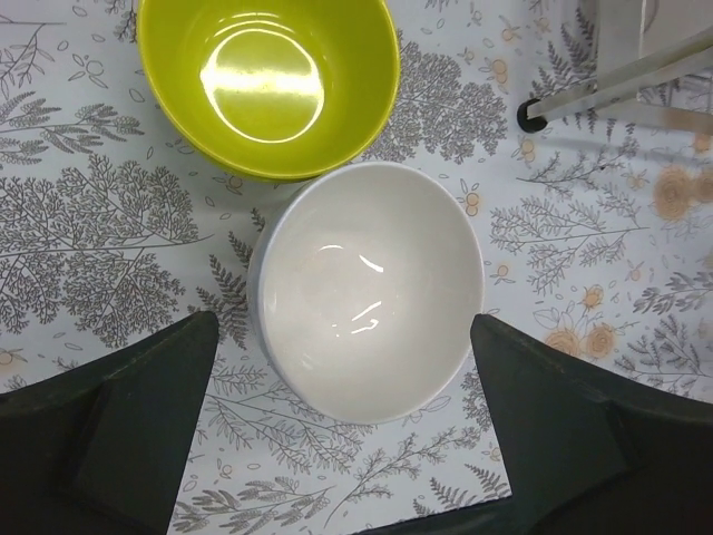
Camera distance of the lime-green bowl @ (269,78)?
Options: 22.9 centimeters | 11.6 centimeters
22.9 centimeters
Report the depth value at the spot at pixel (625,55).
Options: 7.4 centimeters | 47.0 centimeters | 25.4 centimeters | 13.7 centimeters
25.4 centimeters
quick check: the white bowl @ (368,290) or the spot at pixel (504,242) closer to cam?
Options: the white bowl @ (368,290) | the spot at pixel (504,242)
the white bowl @ (368,290)
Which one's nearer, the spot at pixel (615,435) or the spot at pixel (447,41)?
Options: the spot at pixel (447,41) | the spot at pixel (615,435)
the spot at pixel (615,435)
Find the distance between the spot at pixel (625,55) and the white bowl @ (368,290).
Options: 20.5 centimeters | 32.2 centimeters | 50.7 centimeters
20.5 centimeters
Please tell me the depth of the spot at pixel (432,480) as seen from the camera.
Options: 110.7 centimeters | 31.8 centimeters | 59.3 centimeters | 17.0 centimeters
31.8 centimeters
